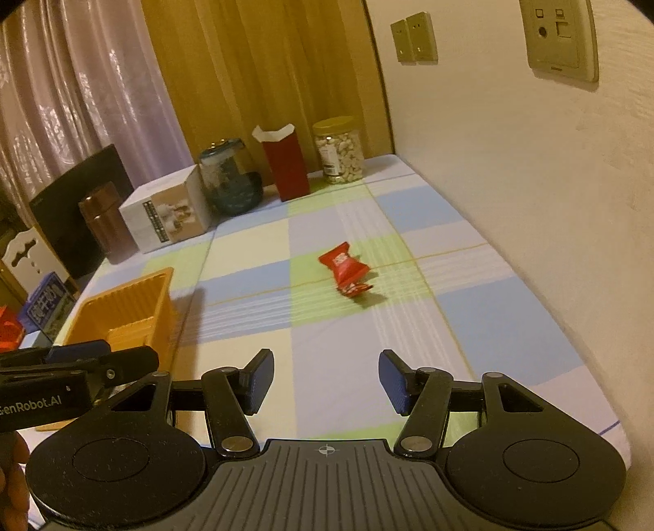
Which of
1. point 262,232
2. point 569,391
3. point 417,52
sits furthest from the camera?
point 262,232

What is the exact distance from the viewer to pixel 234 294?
1.465 feet

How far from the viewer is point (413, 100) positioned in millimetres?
503

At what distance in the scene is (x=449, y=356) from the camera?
0.281 m

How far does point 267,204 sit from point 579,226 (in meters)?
0.600

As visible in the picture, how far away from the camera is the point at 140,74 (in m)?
1.082

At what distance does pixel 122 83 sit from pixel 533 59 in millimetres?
1758

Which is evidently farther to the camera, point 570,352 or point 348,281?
point 348,281

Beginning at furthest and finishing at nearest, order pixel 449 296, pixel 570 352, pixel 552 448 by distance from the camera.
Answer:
1. pixel 449 296
2. pixel 570 352
3. pixel 552 448

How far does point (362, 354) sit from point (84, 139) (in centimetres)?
182.5

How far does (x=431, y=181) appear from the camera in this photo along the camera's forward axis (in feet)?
1.861

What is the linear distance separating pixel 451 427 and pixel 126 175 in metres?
1.269

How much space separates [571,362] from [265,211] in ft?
1.993

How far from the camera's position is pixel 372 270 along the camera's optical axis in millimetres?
410

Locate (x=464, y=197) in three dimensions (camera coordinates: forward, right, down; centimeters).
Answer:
(44.6, 22.5, -13.8)

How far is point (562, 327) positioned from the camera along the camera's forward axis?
0.258 meters

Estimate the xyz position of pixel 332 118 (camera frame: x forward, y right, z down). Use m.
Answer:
(0.627, 0.018, -0.374)

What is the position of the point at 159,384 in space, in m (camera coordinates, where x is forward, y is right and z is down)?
(0.077, -0.049, 0.030)

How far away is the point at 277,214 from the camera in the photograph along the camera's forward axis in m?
0.618

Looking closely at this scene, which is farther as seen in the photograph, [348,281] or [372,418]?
[348,281]

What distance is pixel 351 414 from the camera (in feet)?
0.861

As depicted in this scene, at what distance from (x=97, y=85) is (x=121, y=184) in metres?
0.861

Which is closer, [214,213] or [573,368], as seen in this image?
[573,368]
